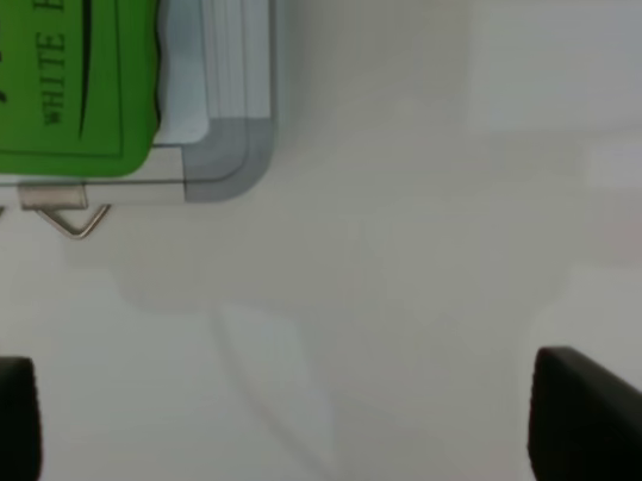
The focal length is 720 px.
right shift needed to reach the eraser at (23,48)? Nope.
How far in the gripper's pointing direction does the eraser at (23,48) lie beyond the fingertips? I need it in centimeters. 7.0 cm.
